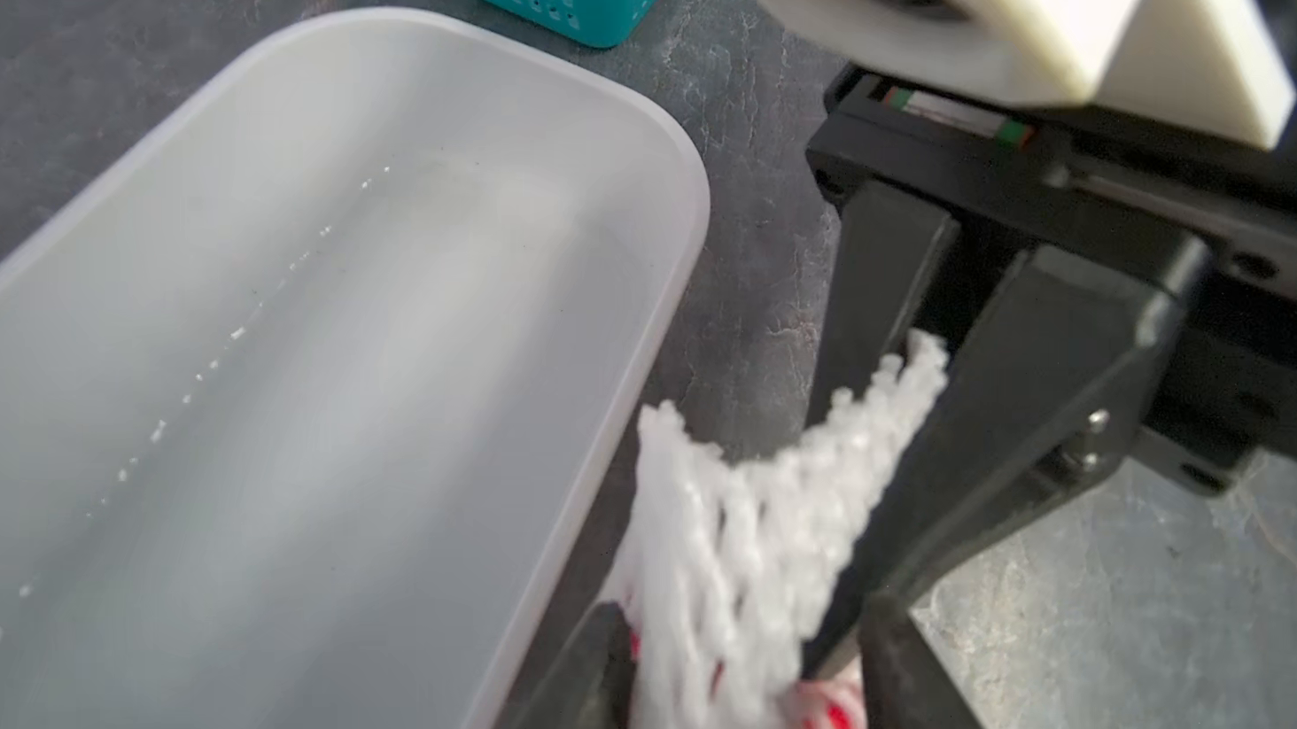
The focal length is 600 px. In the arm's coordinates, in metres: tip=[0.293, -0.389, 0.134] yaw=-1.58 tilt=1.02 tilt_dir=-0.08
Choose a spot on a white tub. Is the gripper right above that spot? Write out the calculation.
White tub: at (245, 323)
Spot straight below the gripper: (696, 658)
Offset right in the picture ≈ -0.165 m
Offset up in the picture ≈ 0.096 m
Picture right, in the arm's axes = (cos(yaw), sin(yaw)) = (cos(-1.58), sin(-1.58)) = (-0.009, -1.000)
Picture up, in the arm's axes = (-sin(yaw), cos(yaw)) = (1.000, -0.009)
Move = offset right × picture right + offset up × picture up = -0.165 × (-0.009, -1.000) + 0.096 × (1.000, -0.009) = (0.097, 0.164) m
New position = tip + move = (0.293, -0.389) + (0.097, 0.164) = (0.390, -0.225) m
Distance to move = √(0.097² + 0.164²) = 0.191 m
Lined up (within 0.02 m)? 0.191 ≥ 0.02, so no
